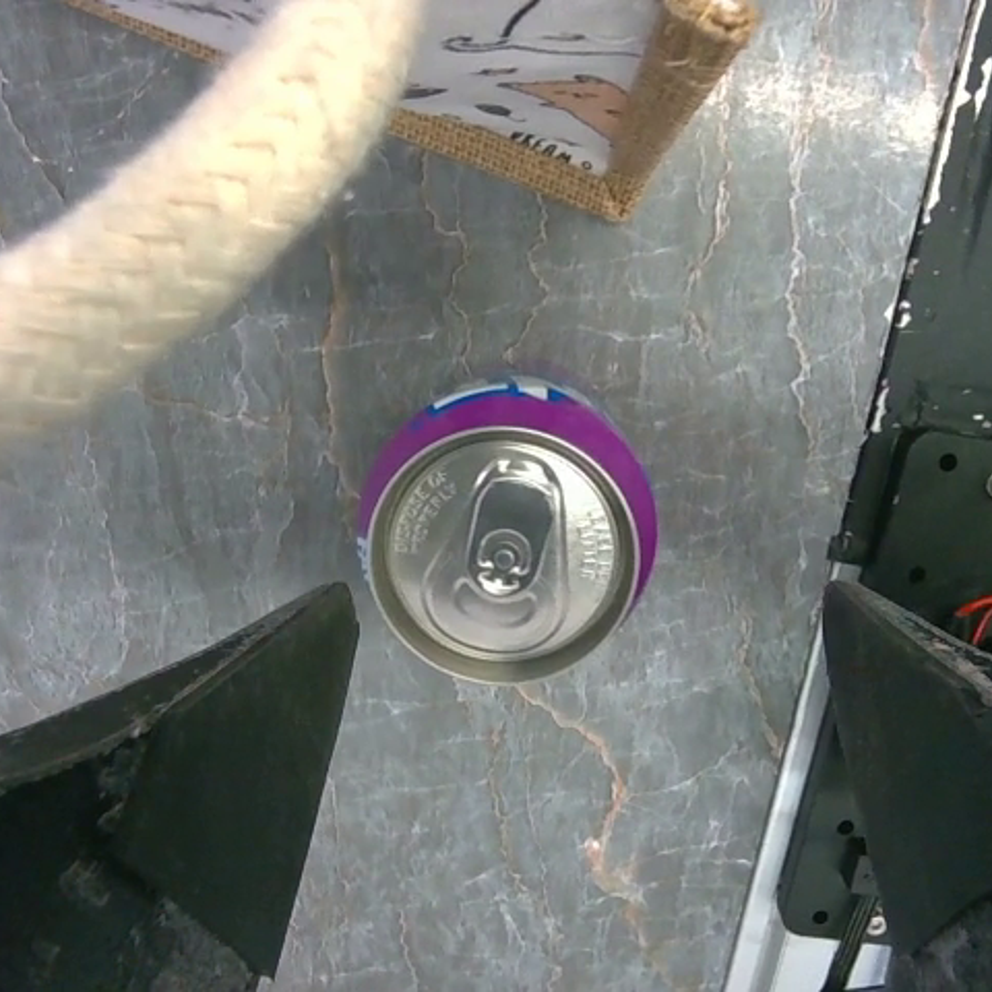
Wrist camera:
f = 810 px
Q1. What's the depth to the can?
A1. 15.7 cm

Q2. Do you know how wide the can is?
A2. 6.1 cm

